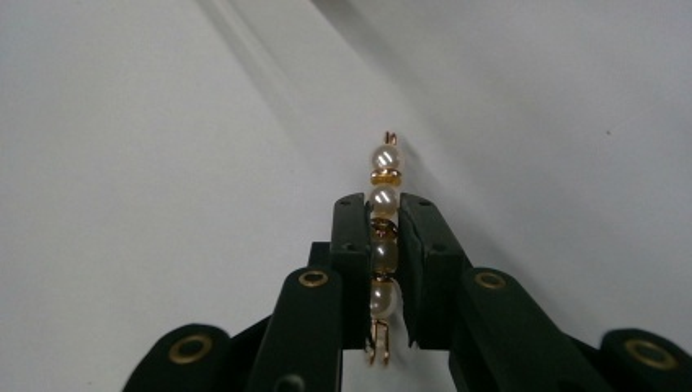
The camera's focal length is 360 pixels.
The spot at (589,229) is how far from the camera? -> 114mm
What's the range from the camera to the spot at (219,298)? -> 131mm
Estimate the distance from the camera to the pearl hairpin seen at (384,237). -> 92mm
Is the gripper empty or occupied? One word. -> Occupied
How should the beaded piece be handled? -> Grip it gently so the beads and thin metal wire aren't damaged.
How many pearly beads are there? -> There are four pearly beads.
